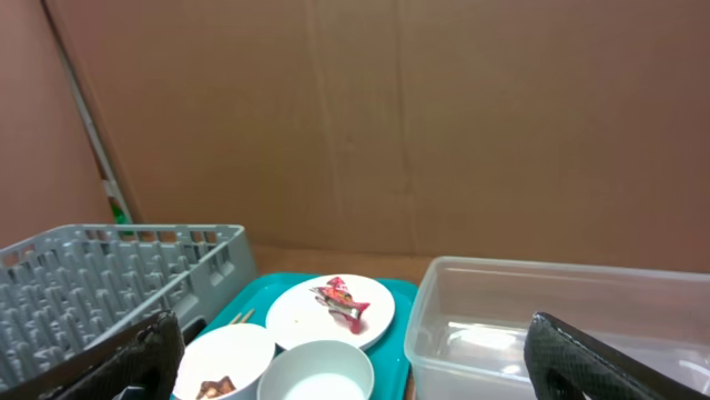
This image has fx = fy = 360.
(1) left/right + up/down from the gripper's centerline to the white bowl @ 324,371
In cm, please. Count right and down as positive.
Solution: -3.4, 28.9
(2) camera to the white bowl @ 324,371 distance pls
In cm, please.
Solution: 42.2
